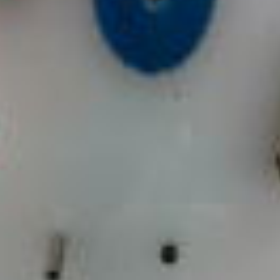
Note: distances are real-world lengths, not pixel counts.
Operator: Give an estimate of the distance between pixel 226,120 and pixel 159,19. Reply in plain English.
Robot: About 106 mm.
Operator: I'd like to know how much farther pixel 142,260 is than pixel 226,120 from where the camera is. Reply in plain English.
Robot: Estimated 45 mm.
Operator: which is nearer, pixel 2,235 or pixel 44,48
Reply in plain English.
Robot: Pixel 44,48, I think.
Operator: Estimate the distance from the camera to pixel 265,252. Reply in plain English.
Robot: Close to 316 mm.
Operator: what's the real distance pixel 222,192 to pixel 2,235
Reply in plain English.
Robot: Straight line: 240 mm.
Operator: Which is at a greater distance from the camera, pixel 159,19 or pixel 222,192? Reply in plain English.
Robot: I think pixel 222,192.
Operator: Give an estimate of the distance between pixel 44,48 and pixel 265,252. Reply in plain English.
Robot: That's roughly 296 mm.
